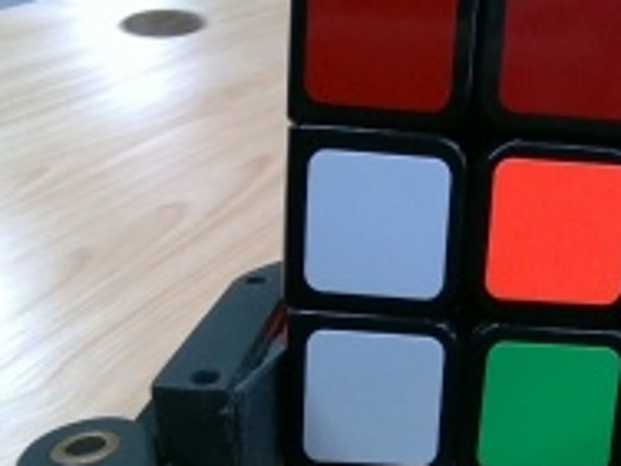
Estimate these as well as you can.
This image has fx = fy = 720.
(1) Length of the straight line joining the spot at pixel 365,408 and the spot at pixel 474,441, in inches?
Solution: 0.5 inches
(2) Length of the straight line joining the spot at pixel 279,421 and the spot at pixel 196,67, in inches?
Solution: 13.8 inches
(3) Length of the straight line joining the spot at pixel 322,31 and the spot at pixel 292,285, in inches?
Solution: 1.1 inches
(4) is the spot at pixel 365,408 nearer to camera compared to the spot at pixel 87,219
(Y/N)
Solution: Y
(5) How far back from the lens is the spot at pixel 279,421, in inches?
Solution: 3.4 inches
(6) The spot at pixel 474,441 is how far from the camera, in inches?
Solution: 3.2 inches
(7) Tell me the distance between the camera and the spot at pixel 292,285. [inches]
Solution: 3.3 inches
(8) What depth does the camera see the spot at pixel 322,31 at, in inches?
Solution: 3.2 inches
